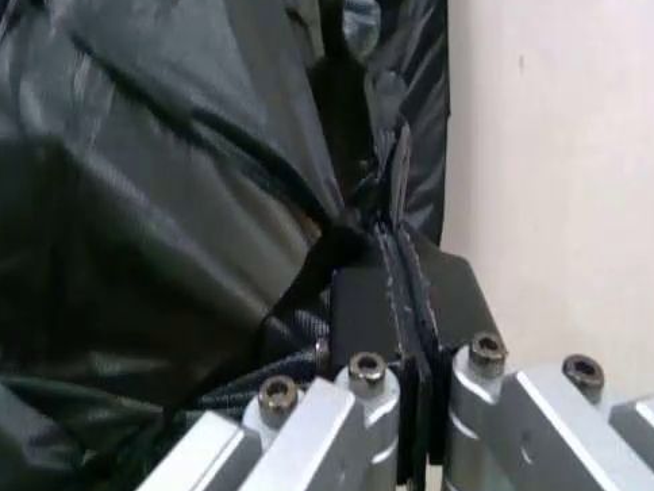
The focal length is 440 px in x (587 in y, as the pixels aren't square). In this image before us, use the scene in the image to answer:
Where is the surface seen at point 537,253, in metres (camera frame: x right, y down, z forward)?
(0.190, 0.006, 0.389)

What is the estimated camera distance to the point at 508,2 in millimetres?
380

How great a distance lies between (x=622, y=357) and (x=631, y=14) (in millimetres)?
213

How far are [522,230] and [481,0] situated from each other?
16.0cm

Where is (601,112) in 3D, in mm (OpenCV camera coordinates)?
(229, -83, 356)

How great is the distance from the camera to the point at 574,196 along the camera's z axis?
0.371 meters

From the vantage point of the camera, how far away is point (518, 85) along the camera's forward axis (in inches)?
15.09

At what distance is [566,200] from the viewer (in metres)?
0.374

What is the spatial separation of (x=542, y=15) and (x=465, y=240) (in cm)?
16.1

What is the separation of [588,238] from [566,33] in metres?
0.132

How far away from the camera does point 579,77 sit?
361 millimetres

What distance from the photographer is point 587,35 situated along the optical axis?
1.167ft

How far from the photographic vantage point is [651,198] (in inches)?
13.61

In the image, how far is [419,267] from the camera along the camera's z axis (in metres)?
0.120

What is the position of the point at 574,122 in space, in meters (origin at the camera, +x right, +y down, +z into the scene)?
(0.211, -0.079, 0.366)

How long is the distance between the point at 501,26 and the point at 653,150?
0.145m

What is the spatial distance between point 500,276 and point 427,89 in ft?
0.484

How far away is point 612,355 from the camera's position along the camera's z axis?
0.369 metres
